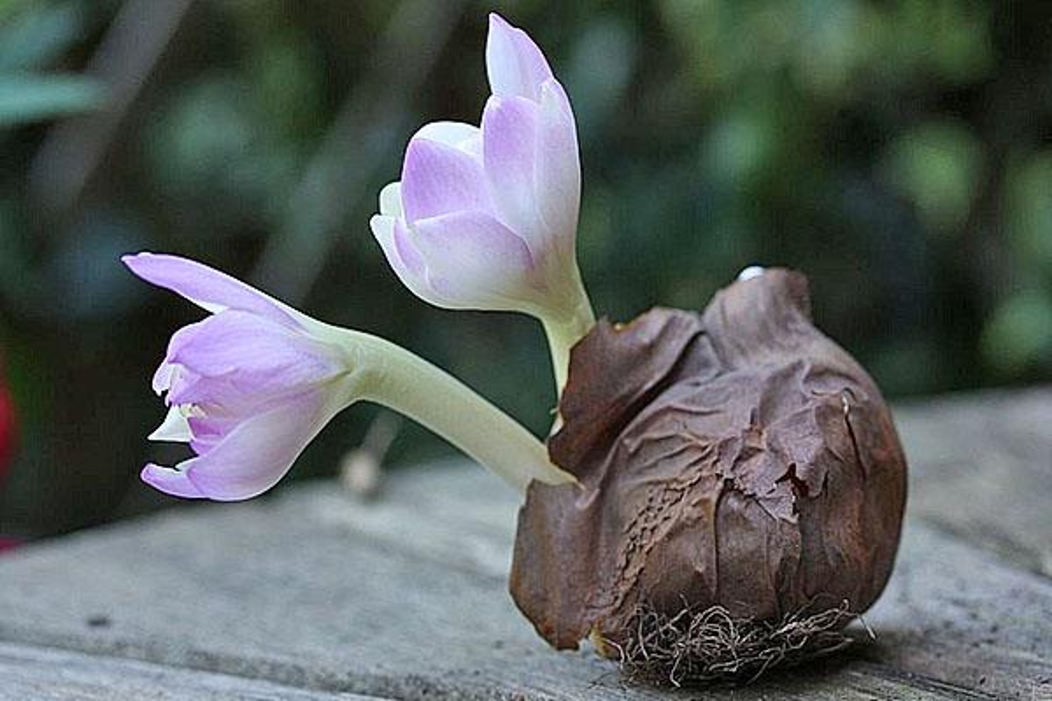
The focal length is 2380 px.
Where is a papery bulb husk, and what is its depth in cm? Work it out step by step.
Position in the image: (710, 472)
Edges: (511, 580), (875, 388)
Span in the image = √((875 − 511)² + (580 − 388)²) = 412 px
Real span ≈ 7.0 cm
Distance = focal length × real span ÷ span in the image = 2380 × 7.0 ÷ 412 = 40.4 cm
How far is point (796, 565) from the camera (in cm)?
39.6
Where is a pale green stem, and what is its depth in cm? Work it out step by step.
Position in the image: (447, 410)
Edges: (342, 342), (567, 482)
Span in the image = √((567 − 342)² + (482 − 342)²) = 265 px
Real span ≈ 4.6 cm
Distance = focal length × real span ÷ span in the image = 2380 × 4.6 ÷ 265 = 41.3 cm
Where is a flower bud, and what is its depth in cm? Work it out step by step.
Position in the image: (493, 197)
Edges: (472, 305), (521, 32)
Span in the image = √((521 − 472)² + (305 − 32)²) = 277 px
Real span ≈ 4.6 cm
Distance = focal length × real span ÷ span in the image = 2380 × 4.6 ÷ 277 = 39.5 cm
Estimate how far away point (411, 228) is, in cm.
38.8
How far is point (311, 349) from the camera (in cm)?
39.0
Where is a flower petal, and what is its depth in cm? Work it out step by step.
Position in the image: (244, 360)
Edges: (167, 361), (344, 365)
Span in the image = √((344 − 167)² + (365 − 361)²) = 177 px
Real span ≈ 2.8 cm
Distance = focal length × real span ÷ span in the image = 2380 × 2.8 ÷ 177 = 37.6 cm
